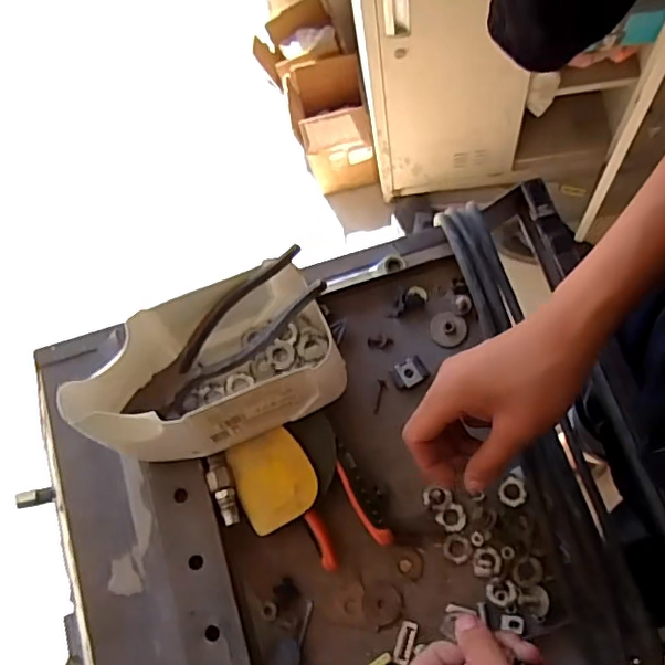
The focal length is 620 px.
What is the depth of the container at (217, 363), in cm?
44.5
